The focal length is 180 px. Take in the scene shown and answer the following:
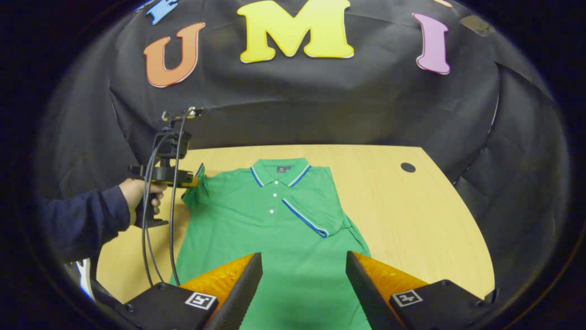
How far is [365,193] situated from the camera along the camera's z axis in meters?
0.429

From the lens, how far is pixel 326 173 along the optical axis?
0.508 meters

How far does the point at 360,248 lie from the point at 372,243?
0.103 ft

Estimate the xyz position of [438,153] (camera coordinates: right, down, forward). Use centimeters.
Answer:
(63.9, -7.5, 60.2)

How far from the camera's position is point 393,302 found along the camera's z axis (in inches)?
2.08

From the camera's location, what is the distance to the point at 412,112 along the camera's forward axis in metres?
0.521

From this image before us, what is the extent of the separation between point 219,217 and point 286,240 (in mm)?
171

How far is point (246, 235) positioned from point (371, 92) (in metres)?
0.580

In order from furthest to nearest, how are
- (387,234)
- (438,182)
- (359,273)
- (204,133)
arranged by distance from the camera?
1. (204,133)
2. (438,182)
3. (387,234)
4. (359,273)

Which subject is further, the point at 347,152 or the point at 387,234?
the point at 347,152

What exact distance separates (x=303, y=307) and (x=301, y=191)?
309mm

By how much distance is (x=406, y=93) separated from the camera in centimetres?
47.7

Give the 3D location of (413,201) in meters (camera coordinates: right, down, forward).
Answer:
(0.316, 0.103, 0.386)

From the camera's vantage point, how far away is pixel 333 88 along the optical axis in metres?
0.510

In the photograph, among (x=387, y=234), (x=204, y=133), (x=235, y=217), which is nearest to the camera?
(x=387, y=234)

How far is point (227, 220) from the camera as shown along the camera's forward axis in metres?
0.374

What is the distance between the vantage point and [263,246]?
315mm

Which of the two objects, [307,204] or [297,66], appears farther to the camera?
[297,66]

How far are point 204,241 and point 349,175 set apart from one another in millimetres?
423

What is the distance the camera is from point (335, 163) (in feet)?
1.807

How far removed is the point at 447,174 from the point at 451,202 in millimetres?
438

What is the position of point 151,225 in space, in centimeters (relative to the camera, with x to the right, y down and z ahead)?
(-25.8, 11.4, 23.0)

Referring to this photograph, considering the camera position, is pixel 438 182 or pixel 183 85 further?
pixel 183 85
